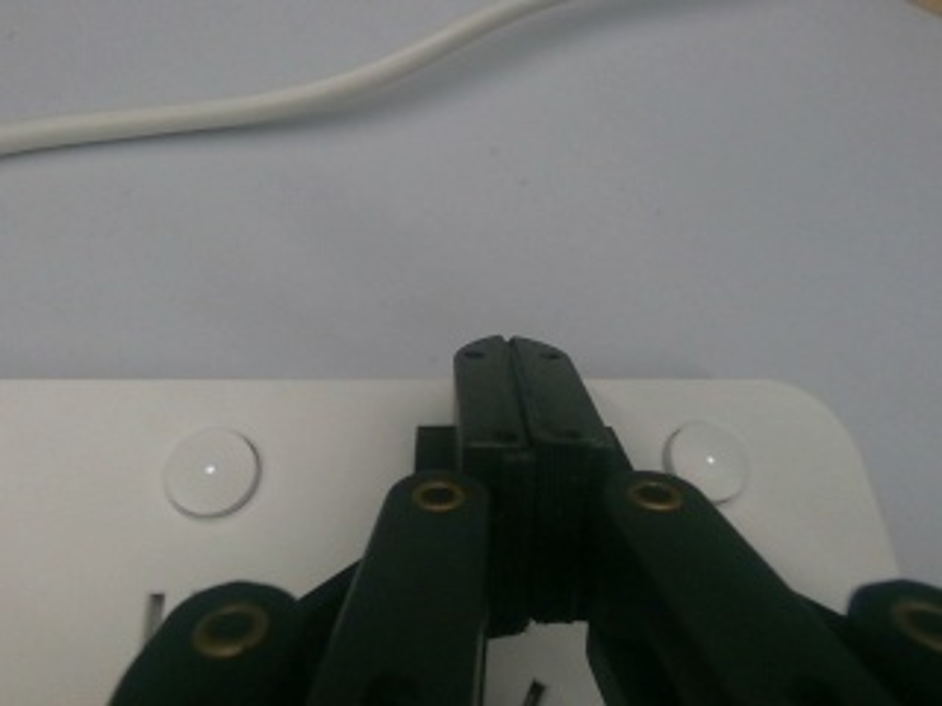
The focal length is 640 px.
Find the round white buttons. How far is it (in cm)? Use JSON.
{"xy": [213, 475], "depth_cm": 10.3}
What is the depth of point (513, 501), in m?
0.076
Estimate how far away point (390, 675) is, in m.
0.049
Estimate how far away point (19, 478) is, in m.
0.101
